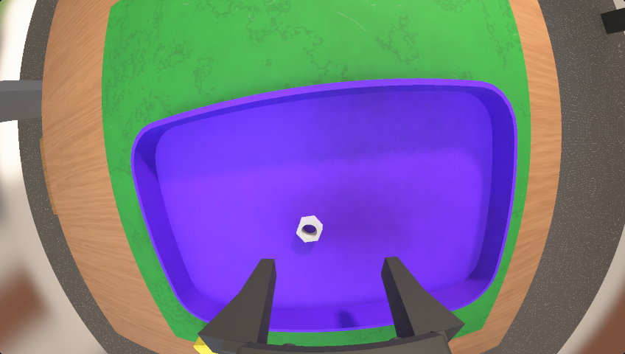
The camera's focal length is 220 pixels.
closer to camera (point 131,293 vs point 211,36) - Point 211,36.
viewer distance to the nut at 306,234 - 6.1 inches.
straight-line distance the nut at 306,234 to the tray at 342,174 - 2.0 inches.
